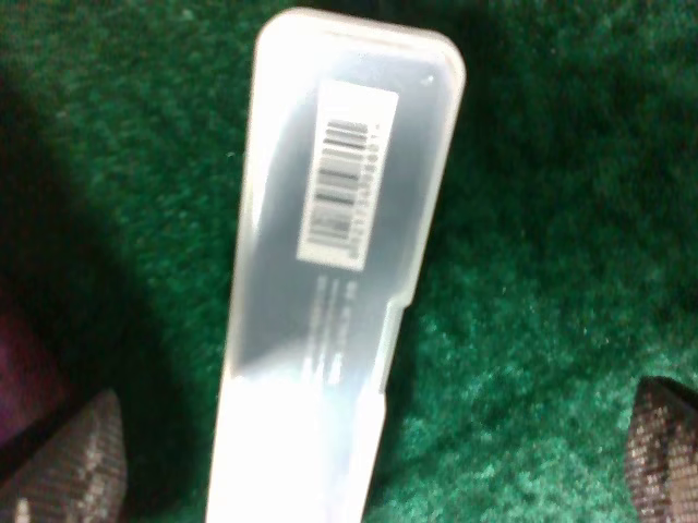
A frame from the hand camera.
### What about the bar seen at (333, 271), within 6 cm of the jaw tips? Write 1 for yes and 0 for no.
1

